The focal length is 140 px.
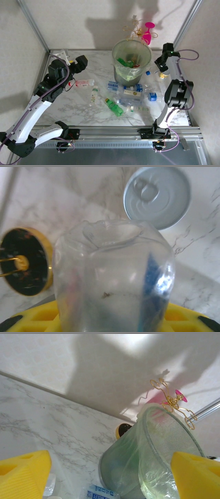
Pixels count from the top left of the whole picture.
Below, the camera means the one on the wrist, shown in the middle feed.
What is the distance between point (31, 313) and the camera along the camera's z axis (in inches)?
2.60

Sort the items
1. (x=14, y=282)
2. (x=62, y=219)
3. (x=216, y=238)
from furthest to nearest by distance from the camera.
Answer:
(x=14, y=282) > (x=62, y=219) > (x=216, y=238)

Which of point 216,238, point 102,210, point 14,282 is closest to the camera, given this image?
point 216,238

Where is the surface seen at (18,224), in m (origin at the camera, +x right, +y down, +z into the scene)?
(-0.210, -0.060, 0.308)

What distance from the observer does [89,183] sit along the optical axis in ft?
0.79

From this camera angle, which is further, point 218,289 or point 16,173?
point 16,173

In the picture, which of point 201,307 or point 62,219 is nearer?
point 201,307

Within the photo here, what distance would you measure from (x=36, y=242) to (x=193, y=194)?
28.9cm

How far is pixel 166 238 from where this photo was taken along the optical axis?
0.700 feet

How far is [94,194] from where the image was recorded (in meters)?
0.24

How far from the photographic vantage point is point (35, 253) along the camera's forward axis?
281mm

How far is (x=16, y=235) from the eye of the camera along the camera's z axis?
11.27 inches

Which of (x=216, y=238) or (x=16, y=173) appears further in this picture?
(x=16, y=173)

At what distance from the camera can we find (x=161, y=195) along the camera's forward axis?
0.15 metres

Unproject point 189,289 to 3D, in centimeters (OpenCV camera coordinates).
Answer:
(12.7, 6.2, 21.3)

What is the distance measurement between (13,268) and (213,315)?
39.3 centimetres

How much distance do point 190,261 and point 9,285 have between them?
381mm

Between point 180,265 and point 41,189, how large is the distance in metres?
0.30

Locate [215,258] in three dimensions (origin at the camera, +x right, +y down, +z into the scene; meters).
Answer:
(0.155, 0.012, 0.197)

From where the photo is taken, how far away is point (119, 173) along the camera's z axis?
22.3 centimetres

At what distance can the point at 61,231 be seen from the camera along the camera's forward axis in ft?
0.90

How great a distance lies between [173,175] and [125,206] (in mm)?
62

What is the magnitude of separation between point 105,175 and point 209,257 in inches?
8.30
